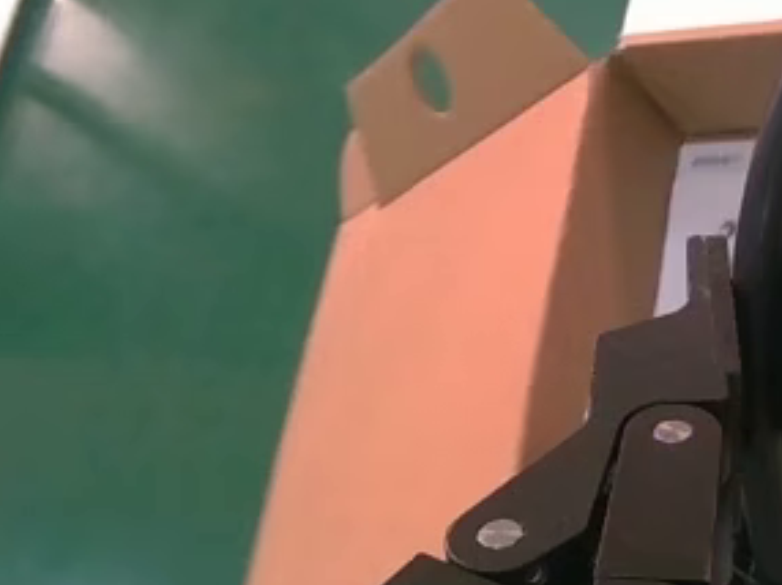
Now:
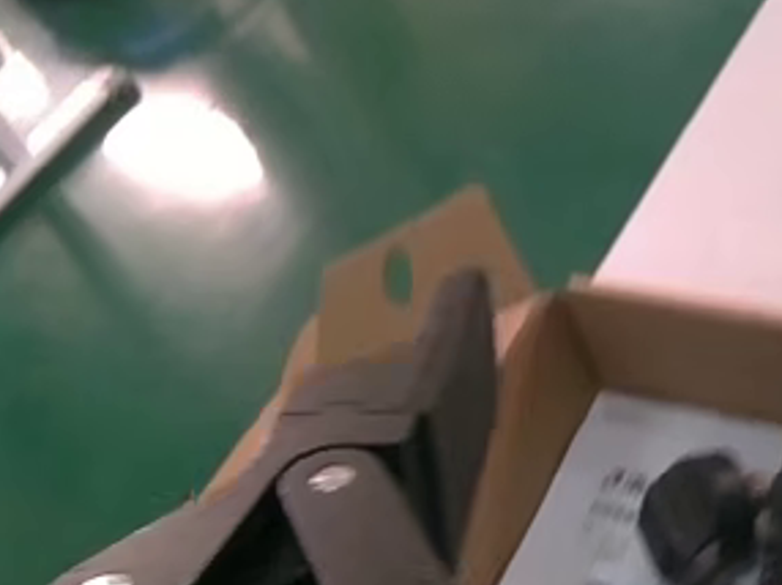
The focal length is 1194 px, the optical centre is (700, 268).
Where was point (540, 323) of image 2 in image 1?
[604, 93]
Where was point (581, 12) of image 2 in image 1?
out of view
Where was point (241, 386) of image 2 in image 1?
[287, 201]
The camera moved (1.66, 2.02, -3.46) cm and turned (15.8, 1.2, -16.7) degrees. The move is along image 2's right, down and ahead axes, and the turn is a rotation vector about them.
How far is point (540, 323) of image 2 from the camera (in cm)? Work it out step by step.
Match in image 1: (604, 93)
Lens distortion: small
Corrected for the turn = (604, 93) rotated by (-15.8, -1.2, 16.7) degrees = (586, 396)
Shift in y = 396 − 323 = 73 px
Pixels from centre = 396 − 268 = 128 px
Depth = (focal length × move down − pixels from centre × move ahead) / shift = (1194 × 2.02 − 128 × (-3.46)) / 73 = (2411.88 − (-442.88)) / 73 = 2854.76 / 73 = 39.1 cm
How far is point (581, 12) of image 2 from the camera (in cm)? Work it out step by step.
Match in image 1: out of view, so can't triangulate
Estimated depth ≈ 193.6 cm
